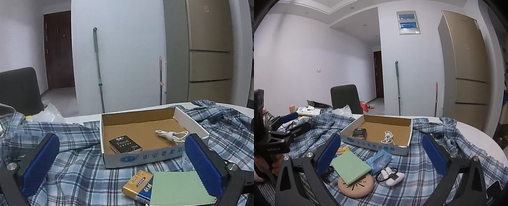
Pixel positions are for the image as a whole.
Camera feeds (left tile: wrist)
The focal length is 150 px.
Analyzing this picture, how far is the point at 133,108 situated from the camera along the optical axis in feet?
5.314

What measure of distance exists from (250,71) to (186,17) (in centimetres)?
109.4

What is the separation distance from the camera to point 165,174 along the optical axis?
22.2cm

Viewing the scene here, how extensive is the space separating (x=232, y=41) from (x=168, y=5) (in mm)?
713

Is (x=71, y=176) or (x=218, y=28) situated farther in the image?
(x=218, y=28)

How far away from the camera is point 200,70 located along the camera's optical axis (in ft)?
3.584

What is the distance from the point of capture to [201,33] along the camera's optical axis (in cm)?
99.2

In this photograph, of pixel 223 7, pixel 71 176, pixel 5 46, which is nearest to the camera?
pixel 71 176

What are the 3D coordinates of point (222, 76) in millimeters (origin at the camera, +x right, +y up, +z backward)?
(869, 221, -1150)

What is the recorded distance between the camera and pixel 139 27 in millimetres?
1366

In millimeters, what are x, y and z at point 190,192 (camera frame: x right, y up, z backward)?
(95, -134, -181)

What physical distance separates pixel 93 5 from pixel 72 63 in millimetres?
2789

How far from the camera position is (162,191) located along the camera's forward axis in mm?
191

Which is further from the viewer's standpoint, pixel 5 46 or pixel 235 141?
pixel 5 46

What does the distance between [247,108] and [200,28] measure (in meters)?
0.765

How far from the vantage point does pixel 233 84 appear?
4.482 ft

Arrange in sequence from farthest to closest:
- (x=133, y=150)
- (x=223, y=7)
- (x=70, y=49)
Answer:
(x=70, y=49) → (x=223, y=7) → (x=133, y=150)

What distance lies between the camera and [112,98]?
154.1 cm

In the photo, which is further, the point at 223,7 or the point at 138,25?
the point at 138,25

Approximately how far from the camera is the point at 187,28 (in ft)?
3.294

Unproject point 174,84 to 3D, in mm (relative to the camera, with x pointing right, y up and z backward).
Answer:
(460, 176, -1395)

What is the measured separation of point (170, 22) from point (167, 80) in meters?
0.622

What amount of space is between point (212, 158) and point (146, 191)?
0.162m
